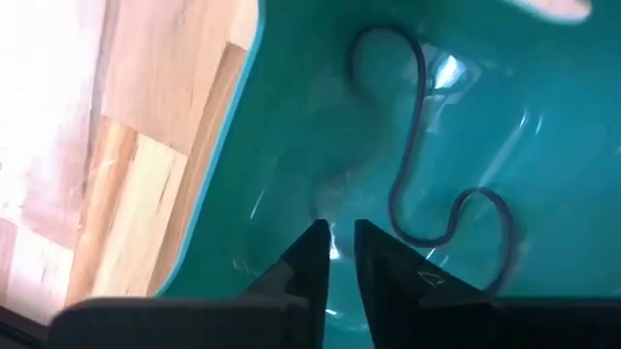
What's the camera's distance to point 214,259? About 0.133 meters from the camera.
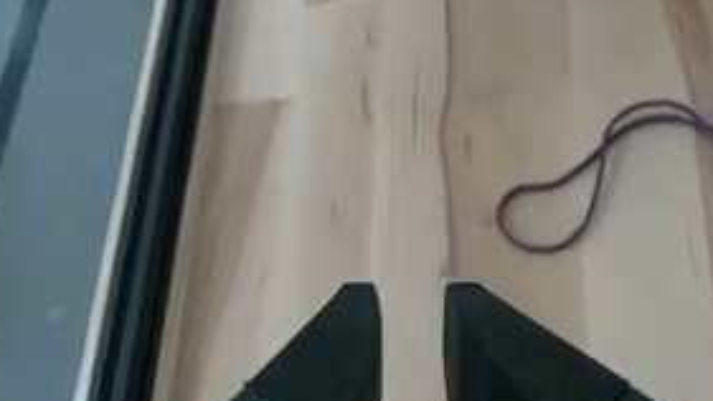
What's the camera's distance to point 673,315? About 0.295 meters from the camera.
